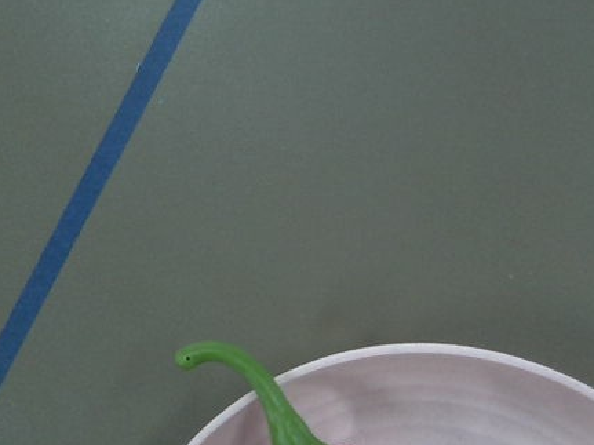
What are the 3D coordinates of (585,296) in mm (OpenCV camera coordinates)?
(97, 25, 212)

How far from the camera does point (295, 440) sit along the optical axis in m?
0.19

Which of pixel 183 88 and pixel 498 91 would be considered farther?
pixel 183 88

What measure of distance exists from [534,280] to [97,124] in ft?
0.58

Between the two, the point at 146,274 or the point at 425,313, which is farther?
the point at 146,274

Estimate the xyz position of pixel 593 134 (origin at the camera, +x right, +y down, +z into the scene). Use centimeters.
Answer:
(10.3, -3.1, 22.0)

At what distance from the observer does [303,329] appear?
0.23m

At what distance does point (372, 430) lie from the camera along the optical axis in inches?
8.34

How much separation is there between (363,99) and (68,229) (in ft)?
0.41

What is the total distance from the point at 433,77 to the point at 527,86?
0.03 metres

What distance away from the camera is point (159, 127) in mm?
254

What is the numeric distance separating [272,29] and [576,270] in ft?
0.47

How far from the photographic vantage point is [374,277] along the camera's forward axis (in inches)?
8.94

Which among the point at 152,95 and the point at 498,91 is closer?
the point at 498,91

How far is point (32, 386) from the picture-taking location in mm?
246

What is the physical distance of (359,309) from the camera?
0.23 meters

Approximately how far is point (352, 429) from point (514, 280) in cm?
7.6

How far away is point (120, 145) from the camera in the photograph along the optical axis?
0.26m

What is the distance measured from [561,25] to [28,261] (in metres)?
0.22

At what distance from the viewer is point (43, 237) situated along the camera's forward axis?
0.26 metres

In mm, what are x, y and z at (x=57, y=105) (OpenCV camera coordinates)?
(-97, -47, 265)
